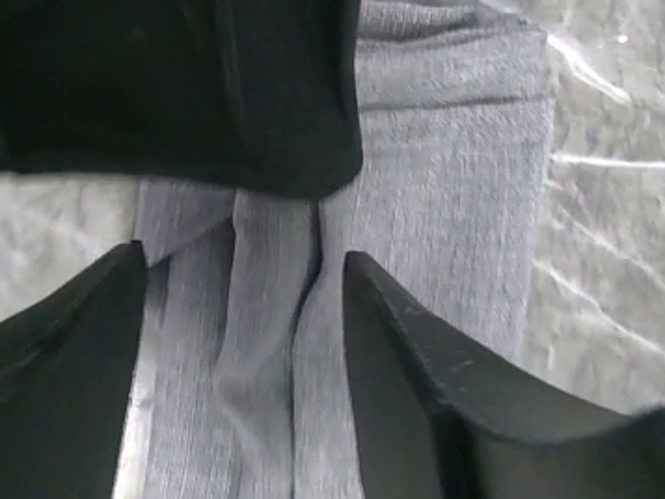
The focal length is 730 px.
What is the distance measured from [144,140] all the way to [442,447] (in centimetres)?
6.7

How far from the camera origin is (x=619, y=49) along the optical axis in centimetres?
19.1

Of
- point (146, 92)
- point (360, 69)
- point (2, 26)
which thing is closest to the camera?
point (2, 26)

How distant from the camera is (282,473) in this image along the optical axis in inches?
7.72

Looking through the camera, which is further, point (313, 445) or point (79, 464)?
point (313, 445)

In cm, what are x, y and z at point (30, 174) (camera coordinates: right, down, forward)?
(-4.0, -1.0, 9.3)

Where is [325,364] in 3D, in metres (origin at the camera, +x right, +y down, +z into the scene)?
(-0.002, 0.029, 0.190)

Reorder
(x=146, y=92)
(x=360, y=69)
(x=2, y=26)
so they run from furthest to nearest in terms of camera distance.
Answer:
(x=360, y=69) > (x=146, y=92) > (x=2, y=26)

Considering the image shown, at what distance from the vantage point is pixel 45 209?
0.589ft

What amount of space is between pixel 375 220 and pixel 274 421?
0.058 m

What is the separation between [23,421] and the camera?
0.260ft

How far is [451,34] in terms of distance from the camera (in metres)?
0.182

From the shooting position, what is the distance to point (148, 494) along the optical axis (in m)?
0.195

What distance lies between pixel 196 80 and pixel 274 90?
0.016 meters

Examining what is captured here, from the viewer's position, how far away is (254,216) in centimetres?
17.9

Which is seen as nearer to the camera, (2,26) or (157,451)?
(2,26)

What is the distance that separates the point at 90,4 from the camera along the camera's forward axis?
0.090 meters

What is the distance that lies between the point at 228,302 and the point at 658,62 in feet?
0.419

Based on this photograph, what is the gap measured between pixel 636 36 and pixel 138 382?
15.7 centimetres

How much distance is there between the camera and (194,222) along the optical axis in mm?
177

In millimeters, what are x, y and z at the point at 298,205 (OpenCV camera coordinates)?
(-9, -11, 181)

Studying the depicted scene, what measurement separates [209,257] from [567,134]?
0.321ft

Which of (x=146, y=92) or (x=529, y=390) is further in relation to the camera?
(x=146, y=92)
